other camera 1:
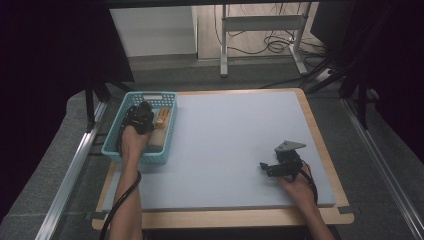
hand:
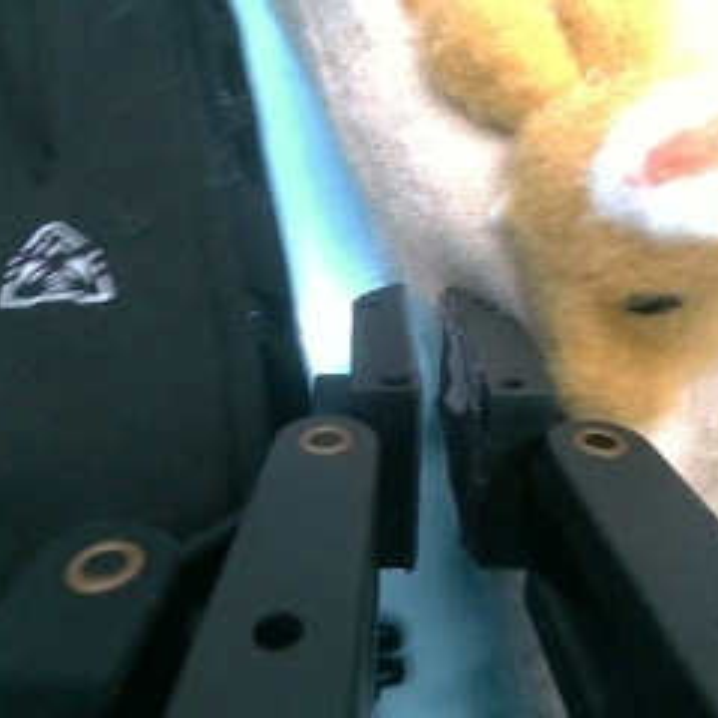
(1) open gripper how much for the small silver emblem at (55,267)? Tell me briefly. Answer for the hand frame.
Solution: Looks like 0.013 metres.
